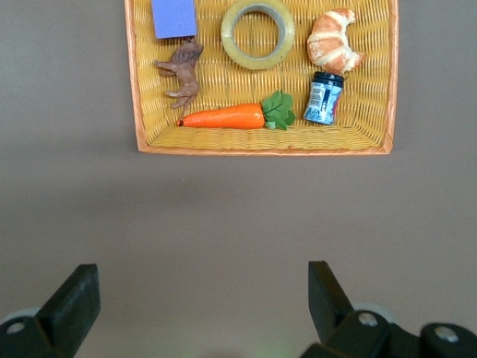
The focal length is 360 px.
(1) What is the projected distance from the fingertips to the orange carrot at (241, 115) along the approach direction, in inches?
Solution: 16.4 inches in the pointing direction.
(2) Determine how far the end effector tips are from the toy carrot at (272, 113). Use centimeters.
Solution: About 42.4 centimeters straight-line.
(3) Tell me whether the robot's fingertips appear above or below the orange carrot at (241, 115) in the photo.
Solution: The robot's fingertips appear below the orange carrot at (241, 115) in the photo.
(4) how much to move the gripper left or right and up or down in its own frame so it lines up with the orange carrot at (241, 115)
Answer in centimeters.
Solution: It's 3.6 centimeters right and 4.7 centimeters up in the gripper's frame.
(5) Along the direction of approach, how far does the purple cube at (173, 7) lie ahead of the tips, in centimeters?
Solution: The purple cube at (173, 7): 36.4 centimeters.
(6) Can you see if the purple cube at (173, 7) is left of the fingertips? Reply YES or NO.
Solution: YES.
